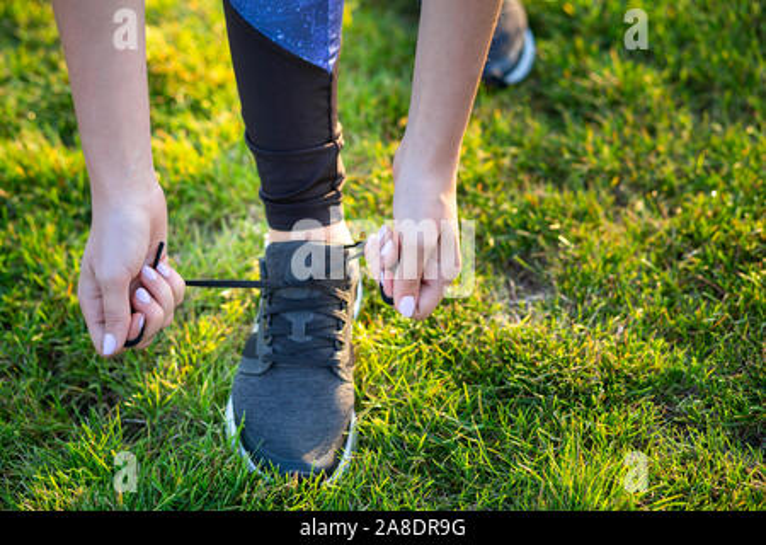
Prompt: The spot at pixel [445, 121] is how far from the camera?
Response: Estimated at 64.5 cm.

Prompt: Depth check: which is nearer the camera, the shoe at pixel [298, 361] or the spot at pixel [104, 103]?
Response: It's the spot at pixel [104, 103].

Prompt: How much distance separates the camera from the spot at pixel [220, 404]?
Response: It's 74.6 cm away.

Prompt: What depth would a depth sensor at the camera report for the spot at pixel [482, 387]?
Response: I'd say 74.1 cm.

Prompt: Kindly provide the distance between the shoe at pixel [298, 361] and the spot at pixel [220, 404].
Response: Best guess: 7.7 cm.

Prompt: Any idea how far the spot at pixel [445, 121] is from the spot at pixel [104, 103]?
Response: My estimate is 23.6 cm.

